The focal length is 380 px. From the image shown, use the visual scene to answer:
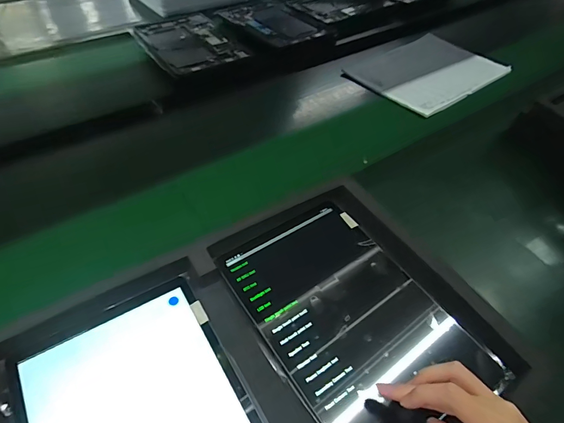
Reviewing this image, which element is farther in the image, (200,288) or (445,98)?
(445,98)

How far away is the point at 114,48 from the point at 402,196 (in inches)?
25.82

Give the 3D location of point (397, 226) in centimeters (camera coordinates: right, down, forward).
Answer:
(13.1, 1.7, 43.0)

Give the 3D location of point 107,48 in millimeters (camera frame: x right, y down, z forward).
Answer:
(-361, -336, 771)

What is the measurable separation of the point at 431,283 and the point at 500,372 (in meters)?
0.096

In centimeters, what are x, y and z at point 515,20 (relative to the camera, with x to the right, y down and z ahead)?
(56.2, -45.9, 90.9)

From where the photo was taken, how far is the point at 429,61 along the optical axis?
0.730m

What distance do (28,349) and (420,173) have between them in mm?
597

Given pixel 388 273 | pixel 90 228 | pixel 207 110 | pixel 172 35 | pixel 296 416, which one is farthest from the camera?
pixel 207 110

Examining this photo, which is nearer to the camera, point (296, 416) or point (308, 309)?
point (296, 416)

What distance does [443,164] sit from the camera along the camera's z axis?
0.613 metres

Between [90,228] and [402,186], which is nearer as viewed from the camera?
[90,228]

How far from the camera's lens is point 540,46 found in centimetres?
74.5

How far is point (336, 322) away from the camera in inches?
14.78

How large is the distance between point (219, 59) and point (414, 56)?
1.237 feet

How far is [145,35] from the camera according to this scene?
78.7 cm

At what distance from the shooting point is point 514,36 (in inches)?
34.68

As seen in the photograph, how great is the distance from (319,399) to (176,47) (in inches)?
27.71

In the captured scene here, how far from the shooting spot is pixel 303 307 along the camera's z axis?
1.251 ft

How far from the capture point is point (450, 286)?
0.392 m

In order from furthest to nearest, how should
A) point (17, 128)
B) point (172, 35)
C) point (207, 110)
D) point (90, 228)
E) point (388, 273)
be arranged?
point (207, 110)
point (172, 35)
point (17, 128)
point (90, 228)
point (388, 273)

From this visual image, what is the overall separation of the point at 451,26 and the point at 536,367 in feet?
2.993

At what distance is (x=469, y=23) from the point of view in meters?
1.047
